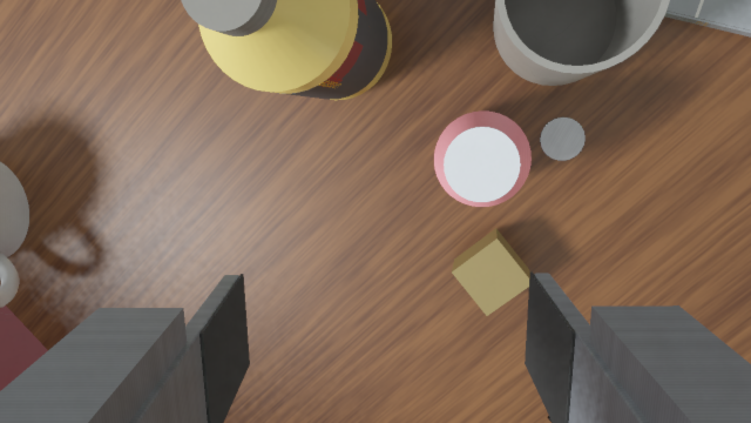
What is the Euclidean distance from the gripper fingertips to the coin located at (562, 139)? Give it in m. 0.230
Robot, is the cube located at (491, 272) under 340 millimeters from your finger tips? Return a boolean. true
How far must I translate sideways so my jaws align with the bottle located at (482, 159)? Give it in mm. right by 39
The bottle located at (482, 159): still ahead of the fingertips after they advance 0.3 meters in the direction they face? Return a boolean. false
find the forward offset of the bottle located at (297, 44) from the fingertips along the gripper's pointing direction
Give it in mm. 111
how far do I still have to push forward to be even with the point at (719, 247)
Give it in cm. 19.0
